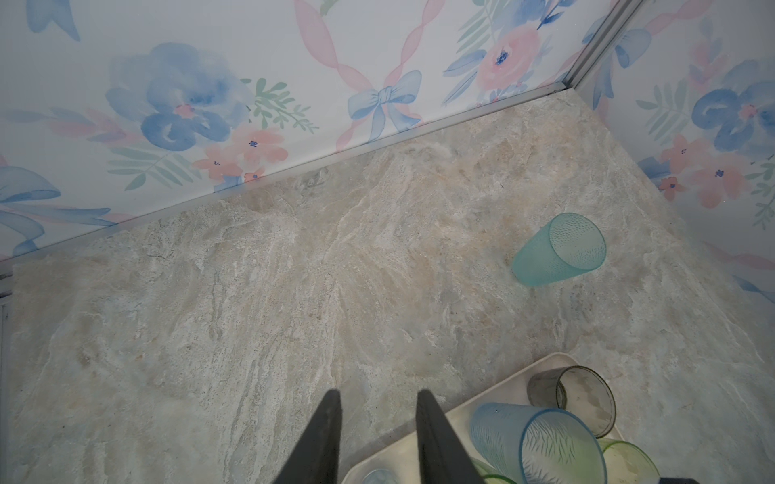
What is the distance that the fingertips are from the tray located at (396,457) (cm)? Number only.
33.6
Do you need to move left to be aligned with the tall green tumbler located at (563,251)? Yes or no?
no
What is the depth gap between the gripper fingertips and the tall green tumbler located at (563,251), along the approach direction only (cm)? Number only.
25.5
